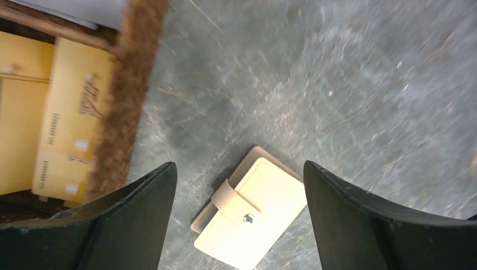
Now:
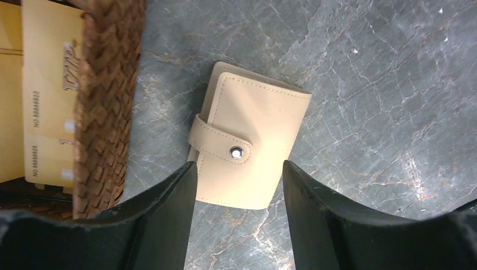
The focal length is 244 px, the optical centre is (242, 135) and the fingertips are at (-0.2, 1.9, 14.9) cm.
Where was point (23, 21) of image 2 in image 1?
[56, 58]
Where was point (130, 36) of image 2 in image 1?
[143, 73]
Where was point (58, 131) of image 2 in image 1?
[69, 149]
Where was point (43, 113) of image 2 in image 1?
[58, 132]
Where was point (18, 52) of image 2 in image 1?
[46, 81]
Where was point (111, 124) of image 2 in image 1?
[118, 144]
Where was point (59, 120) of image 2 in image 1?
[71, 139]
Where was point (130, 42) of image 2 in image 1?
[142, 78]
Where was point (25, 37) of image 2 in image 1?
[55, 70]
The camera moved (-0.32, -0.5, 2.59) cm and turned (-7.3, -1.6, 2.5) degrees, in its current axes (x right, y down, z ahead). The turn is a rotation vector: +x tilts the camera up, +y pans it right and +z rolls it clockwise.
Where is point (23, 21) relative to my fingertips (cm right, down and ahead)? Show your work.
Match in image 1: (56, 58)
Lens distortion: small
With the camera's turn undone = (56, 58) rotated by (7.3, 1.6, -2.5) degrees = (54, 33)
Parallax in x = 54 - 23 = 31 px
Pixels from centre = 54 - 242 = -188 px
Depth = (focal length · move right - pixels from centre · move ahead) / parallax = (244 · (-0.32) - (-188) · 2.59) / 31 = (-78.08 - (-486.92)) / 31 = 408.84 / 31 = 13.2 cm
Right of the camera = (x - centre x) · depth / focal length = (23 - 242) · 13.2 / 244 = -11.8 cm
Down from the camera = (y - centre y) · depth / focal length = (21 - 135) · 13.2 / 244 = -6.2 cm
Offset = (right, down, depth) - fingertips = (-11.8, -6.2, 13.2) - (-0.2, 1.9, 14.9) = (-11.6, -8.1, -1.7) cm
Between the fingers? no
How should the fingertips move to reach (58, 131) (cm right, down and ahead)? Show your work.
Match in image 1: (69, 149)
Lens distortion: small
With the camera's turn undone = (69, 149) rotated by (7.3, 1.6, -2.5) degrees = (79, 125)
Parallax in x = 79 - 58 = 21 px
Pixels from centre = 79 - 242 = -163 px
Depth = (focal length · move right - pixels from centre · move ahead) / parallax = (244 · (-0.32) - (-163) · 2.59) / 21 = (-78.08 - (-422.17)) / 21 = 344.09 / 21 = 16.4 cm
Right of the camera = (x - centre x) · depth / focal length = (58 - 242) · 16.4 / 244 = -12.4 cm
Down from the camera = (y - centre y) · depth / focal length = (131 - 135) · 16.4 / 244 = -0.3 cm
Offset = (right, down, depth) - fingertips = (-12.4, -0.3, 16.4) - (-0.2, 1.9, 14.9) = (-12.2, -2.2, 1.5) cm
Between the fingers? no
